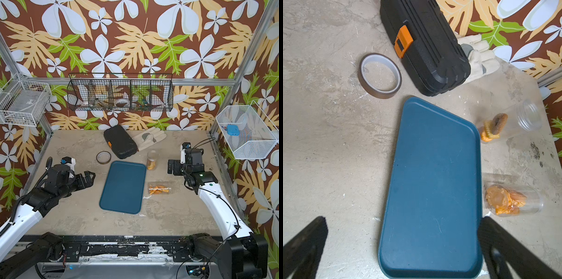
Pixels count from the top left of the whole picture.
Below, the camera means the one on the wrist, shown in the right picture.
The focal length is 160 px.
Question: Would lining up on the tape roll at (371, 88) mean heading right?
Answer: no

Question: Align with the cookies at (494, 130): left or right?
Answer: right

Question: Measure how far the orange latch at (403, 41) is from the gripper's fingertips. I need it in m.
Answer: about 0.338m

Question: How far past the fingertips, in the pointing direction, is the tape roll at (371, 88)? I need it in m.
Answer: about 0.246m

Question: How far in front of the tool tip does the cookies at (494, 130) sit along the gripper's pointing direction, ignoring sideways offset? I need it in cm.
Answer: about 27.9cm

